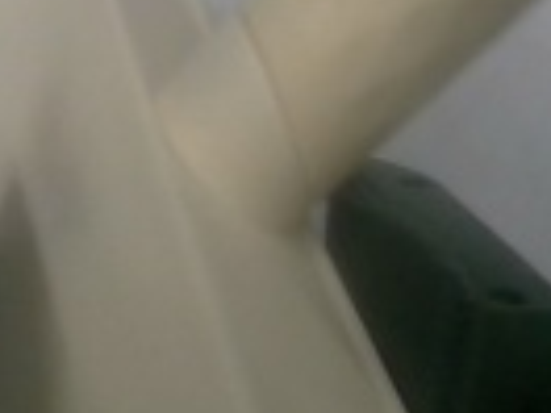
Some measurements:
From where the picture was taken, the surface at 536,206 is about 16.8 cm away.
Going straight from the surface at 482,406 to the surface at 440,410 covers 0.4 cm.
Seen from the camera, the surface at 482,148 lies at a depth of 17.1 cm.
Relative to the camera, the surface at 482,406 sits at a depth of 8.1 cm.
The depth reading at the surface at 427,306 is 8.6 cm.
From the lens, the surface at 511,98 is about 17.3 cm away.
